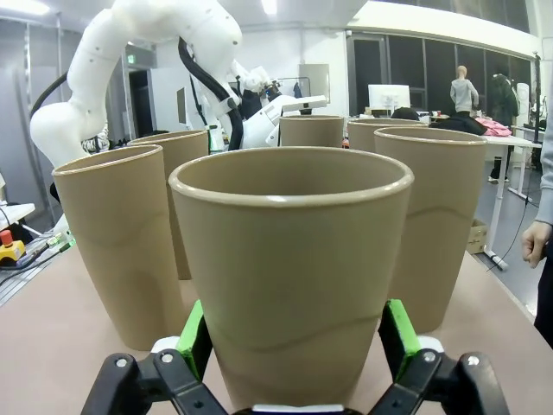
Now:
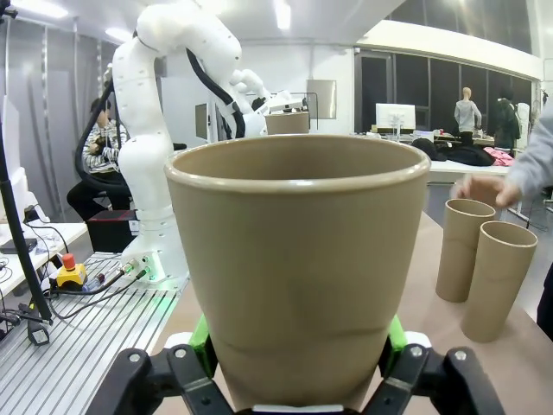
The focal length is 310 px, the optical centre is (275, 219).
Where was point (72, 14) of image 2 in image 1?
[54, 10]
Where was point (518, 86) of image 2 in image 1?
[517, 66]
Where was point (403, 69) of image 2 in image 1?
[396, 50]
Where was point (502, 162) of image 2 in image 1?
[495, 131]
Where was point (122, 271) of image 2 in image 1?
[47, 244]
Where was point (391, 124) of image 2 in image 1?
[385, 105]
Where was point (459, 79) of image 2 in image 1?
[455, 59]
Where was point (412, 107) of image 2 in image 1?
[406, 87]
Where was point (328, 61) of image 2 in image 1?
[320, 45]
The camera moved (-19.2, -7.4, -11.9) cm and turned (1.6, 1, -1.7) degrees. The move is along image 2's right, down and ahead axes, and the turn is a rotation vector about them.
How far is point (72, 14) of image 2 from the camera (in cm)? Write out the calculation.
Match in image 1: (54, 10)
Lens distortion: too large to triangulate
Depth by eye ≈ 274.6 cm
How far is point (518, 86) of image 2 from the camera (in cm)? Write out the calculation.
Match in image 1: (517, 66)
Lens distortion: too large to triangulate
Depth by eye ≈ 531.1 cm
